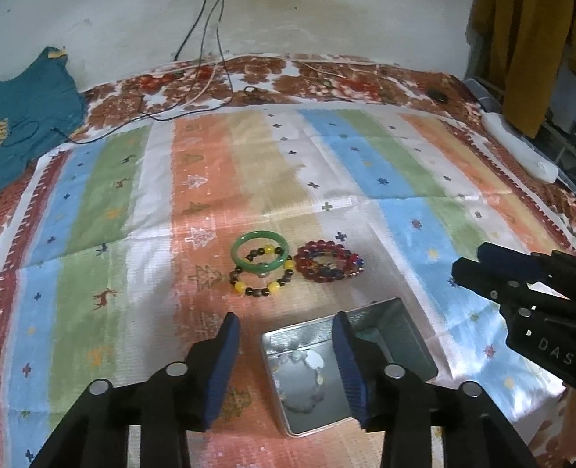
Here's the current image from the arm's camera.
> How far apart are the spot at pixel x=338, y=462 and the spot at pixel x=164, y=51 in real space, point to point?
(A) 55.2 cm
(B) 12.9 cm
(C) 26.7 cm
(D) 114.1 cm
D
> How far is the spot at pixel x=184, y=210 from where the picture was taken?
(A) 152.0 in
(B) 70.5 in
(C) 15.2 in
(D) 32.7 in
C
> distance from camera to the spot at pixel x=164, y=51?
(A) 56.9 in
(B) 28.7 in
B
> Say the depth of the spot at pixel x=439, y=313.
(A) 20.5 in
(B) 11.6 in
B
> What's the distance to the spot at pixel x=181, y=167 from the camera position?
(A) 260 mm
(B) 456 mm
B
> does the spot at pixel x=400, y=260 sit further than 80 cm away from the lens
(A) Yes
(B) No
B
